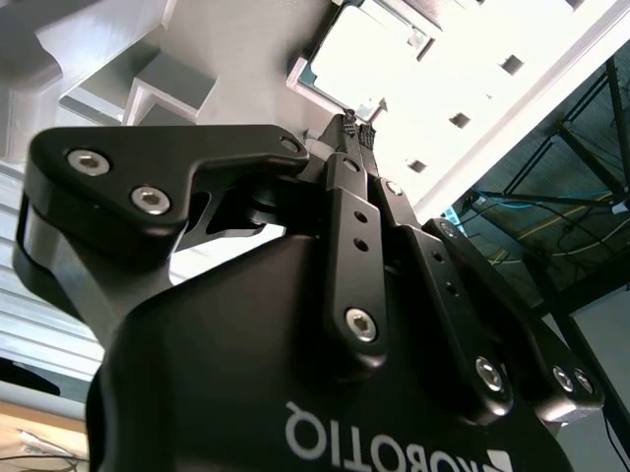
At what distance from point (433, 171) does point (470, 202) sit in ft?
3.490

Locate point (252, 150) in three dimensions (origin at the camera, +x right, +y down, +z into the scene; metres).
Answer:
(-0.016, -0.023, 0.106)

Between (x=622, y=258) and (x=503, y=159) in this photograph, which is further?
(x=622, y=258)

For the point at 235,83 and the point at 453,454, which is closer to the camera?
the point at 453,454

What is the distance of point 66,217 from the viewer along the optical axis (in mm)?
75

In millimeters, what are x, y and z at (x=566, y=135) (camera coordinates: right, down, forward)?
(705, -277, 1074)

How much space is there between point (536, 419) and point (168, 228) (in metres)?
0.090

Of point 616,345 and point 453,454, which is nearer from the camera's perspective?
point 453,454

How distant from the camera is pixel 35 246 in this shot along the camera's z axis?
0.084 metres

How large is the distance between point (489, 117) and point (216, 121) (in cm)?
16.9

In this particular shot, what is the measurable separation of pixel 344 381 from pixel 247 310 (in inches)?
0.85

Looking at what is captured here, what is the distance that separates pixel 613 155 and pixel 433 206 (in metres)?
1.192

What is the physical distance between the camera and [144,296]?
7.3 centimetres

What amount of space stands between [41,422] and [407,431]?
106.0 cm

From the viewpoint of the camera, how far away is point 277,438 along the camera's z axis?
0.190 ft

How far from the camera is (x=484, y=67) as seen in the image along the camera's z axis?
0.724 feet

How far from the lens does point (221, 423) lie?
0.056m

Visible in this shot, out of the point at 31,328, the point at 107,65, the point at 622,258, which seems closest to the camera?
the point at 107,65

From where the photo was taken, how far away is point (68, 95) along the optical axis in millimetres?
239

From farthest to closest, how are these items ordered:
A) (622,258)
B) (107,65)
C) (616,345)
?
(622,258), (616,345), (107,65)

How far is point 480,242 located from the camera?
1360mm

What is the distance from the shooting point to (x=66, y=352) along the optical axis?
439 mm

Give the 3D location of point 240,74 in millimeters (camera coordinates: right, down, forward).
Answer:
(-41, -91, 221)
